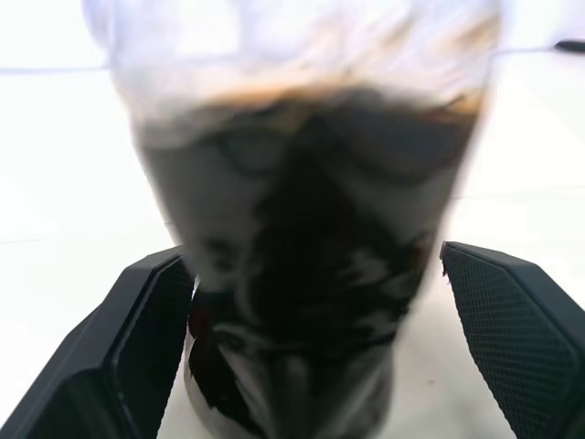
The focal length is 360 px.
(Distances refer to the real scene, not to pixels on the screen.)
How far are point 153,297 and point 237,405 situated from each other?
0.095 ft

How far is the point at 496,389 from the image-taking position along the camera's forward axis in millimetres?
75

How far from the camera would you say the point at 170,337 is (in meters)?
0.078

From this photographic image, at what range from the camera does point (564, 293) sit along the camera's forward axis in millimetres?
67

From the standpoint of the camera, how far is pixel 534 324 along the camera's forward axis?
0.065 metres

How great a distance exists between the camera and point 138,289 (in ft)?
0.225

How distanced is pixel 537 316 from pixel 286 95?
0.063 meters

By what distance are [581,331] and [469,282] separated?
1.11 inches

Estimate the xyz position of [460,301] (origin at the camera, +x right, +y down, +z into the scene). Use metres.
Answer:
(0.042, 0.020, 0.090)

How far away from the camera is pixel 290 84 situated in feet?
0.242

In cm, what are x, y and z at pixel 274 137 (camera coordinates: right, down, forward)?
(-0.3, -1.6, 7.0)

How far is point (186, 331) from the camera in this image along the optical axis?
8.8 cm

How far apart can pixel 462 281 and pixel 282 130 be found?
5.8 cm

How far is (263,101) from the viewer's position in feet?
0.234
